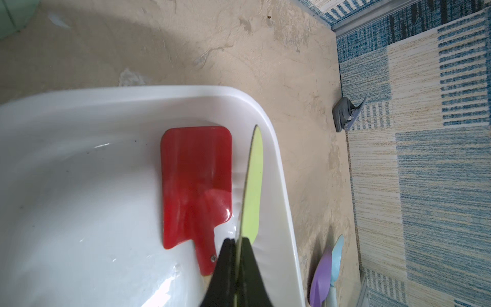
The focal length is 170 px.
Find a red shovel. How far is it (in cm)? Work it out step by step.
Position in the image: (197, 180)
Edge pixels: (196, 127), (196, 257)
Size in the image = 257 − 127 = 130 px
Real size ≈ 10.7 cm
Distance = focal length × real size ÷ size in the image = 170 × 10.7 ÷ 130 = 14.0 cm
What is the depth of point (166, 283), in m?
0.14
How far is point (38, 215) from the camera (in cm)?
9.2
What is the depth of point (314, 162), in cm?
33.9
